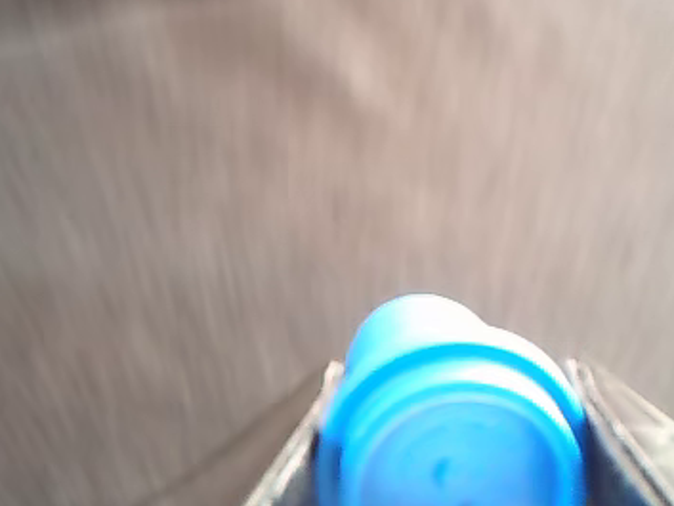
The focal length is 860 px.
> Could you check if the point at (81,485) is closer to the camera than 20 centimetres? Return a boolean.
false
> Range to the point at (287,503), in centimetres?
approximately 10.2 centimetres
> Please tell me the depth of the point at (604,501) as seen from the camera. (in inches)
approximately 4.2 inches
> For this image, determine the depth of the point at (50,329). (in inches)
approximately 9.6 inches
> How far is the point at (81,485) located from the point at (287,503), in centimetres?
approximately 15.9 centimetres
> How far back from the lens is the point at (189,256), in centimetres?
approximately 25.1 centimetres
